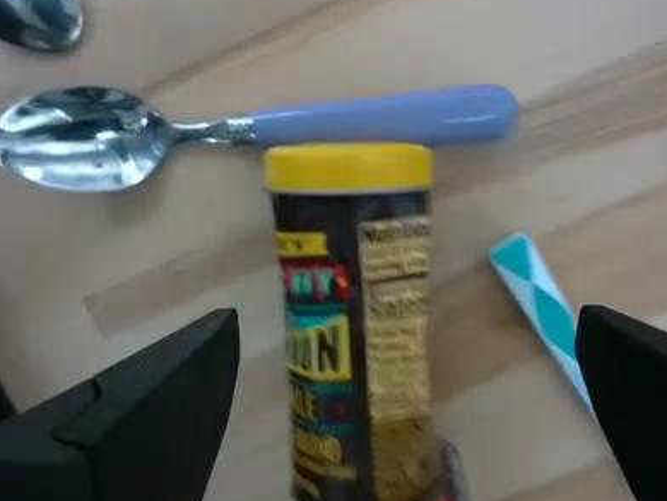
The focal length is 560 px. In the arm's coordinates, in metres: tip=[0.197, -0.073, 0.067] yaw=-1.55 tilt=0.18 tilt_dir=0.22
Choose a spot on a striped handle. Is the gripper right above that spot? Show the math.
Striped handle: pixel (534, 289)
Spot straight below the gripper: (402, 275)
Error right in the image ≈ 0.046 m
Error up in the image ≈ -0.013 m
Image right, in the arm's axes = (cos(yaw), sin(yaw)) = (cos(-1.55), sin(-1.55)) = (0.021, -1.000)
Image up, in the arm's axes = (-sin(yaw), cos(yaw)) = (1.000, 0.021)
Move = error right * image right + error up * image up = 0.046 * (0.021, -1.000) + (-0.013) * (1.000, 0.021) = (-0.012, -0.046) m
Target = tip + move = (0.197, -0.073) + (-0.012, -0.046) = (0.185, -0.119) m
Length of the move = sqrt((-0.012)^2 + (-0.046)^2) = 0.048 m
Lined up (within 0.02 m)? 0.048 >= 0.02, so no
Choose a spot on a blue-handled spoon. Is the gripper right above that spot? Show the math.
Blue-handled spoon: pixel (250, 123)
Spot straight below the gripper: (402, 275)
Error right in the image ≈ -0.050 m
Error up in the image ≈ 0.042 m
Image right, in the arm's axes = (cos(yaw), sin(yaw)) = (cos(-1.55), sin(-1.55)) = (0.021, -1.000)
Image up, in the arm's axes = (-sin(yaw), cos(yaw)) = (1.000, 0.021)
Move = error right * image right + error up * image up = -0.050 * (0.021, -1.000) + 0.042 * (1.000, 0.021) = (0.041, 0.051) m
Target = tip + move = (0.197, -0.073) + (0.041, 0.051) = (0.238, -0.022) m
Length of the move = sqrt(0.041^2 + 0.051^2) = 0.065 m
Lined up (within 0.02 m)? 0.065 >= 0.02, so no
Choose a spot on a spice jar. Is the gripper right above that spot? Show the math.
Spice jar: pixel (353, 330)
Spot straight below the gripper: (402, 275)
Error right in the image ≈ -0.013 m
Error up in the image ≈ -0.014 m
Image right, in the arm's axes = (cos(yaw), sin(yaw)) = (cos(-1.55), sin(-1.55)) = (0.021, -1.000)
Image up, in the arm's axes = (-sin(yaw), cos(yaw)) = (1.000, 0.021)
Move = error right * image right + error up * image up = -0.013 * (0.021, -1.000) + (-0.014) * (1.000, 0.021) = (-0.014, 0.013) m
Target = tip + move = (0.197, -0.073) + (-0.014, 0.013) = (0.183, -0.060) m
Length of the move = sqrt((-0.014)^2 + 0.013^2) = 0.019 m
Lined up (within 0.02 m)? 0.019 < 0.02, so yes
